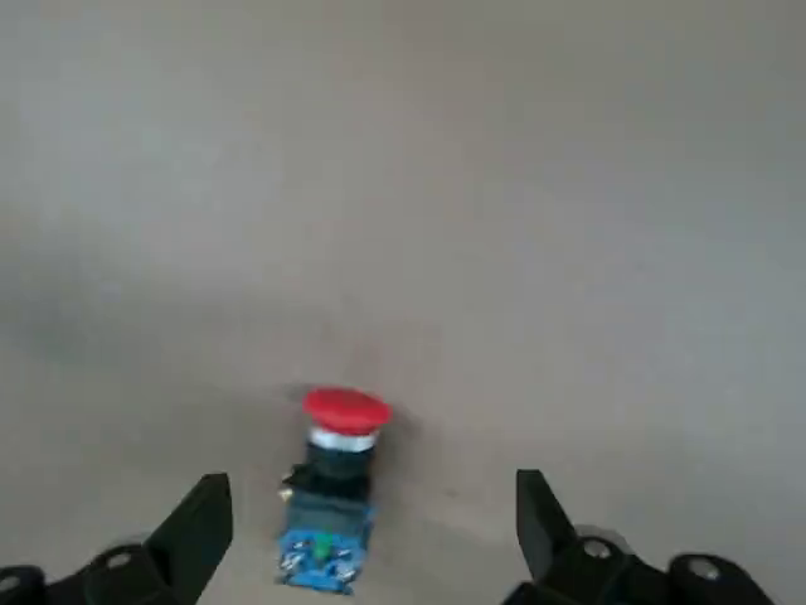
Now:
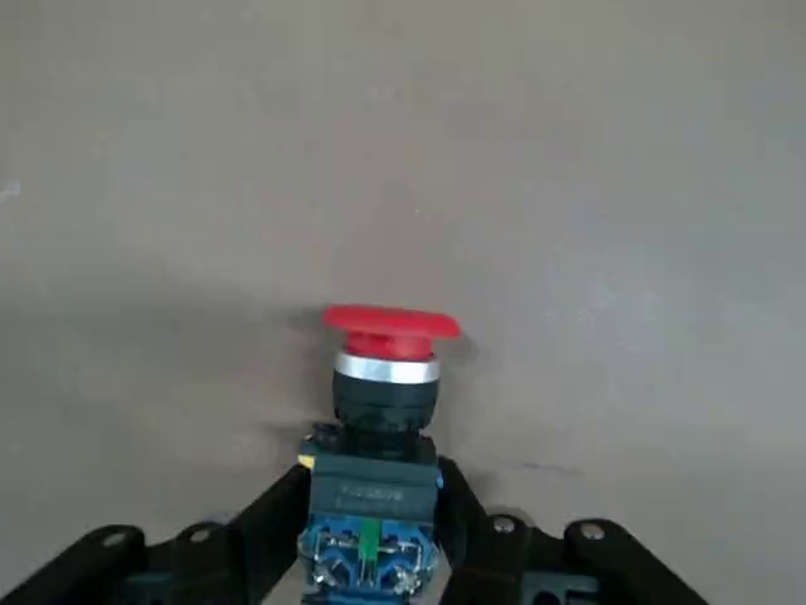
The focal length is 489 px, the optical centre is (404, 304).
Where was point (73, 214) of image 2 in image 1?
[150, 298]
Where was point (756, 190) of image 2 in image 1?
[631, 304]
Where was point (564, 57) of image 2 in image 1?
[497, 202]
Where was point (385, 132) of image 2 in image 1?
[366, 251]
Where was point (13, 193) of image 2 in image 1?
[111, 281]
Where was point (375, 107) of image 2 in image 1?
[360, 233]
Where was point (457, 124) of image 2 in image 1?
[417, 247]
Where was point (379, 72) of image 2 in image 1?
[364, 208]
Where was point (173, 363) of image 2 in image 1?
[212, 404]
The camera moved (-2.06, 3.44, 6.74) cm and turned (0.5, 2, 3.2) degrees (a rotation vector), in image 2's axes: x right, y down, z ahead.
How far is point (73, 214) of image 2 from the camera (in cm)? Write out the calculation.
Same point in image 1: (150, 298)
Lens distortion: small
Without the rotation = (150, 298) rotated by (-0.5, -2, -3.2) degrees = (128, 317)
Disparity in y = 317 - 214 = 103 px
Pixels from centre = 317 - 304 = 13 px
Depth = (focal length * move down - pixels from centre * move ahead) / disparity = (489 * 3.44 - 13 * 6.74) / 103 = (1682.16 - 87.62) / 103 = 1594.54 / 103 = 15.5 cm
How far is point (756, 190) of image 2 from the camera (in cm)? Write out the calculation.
Same point in image 1: (631, 304)
Lens distortion: small
Without the rotation = (631, 304) rotated by (-0.5, -2, -3.2) degrees = (610, 296)
Disparity in x = 610 - 756 = -146 px
Pixels from centre = 610 - 404 = 206 px
Depth = (focal length * move right - pixels from centre * move ahead) / disparity = (489 * (-2.06) - 206 * 6.74) / (-146) = (-1007.34 - 1388.44) / (-146) = -2395.78 / (-146) = 16.4 cm
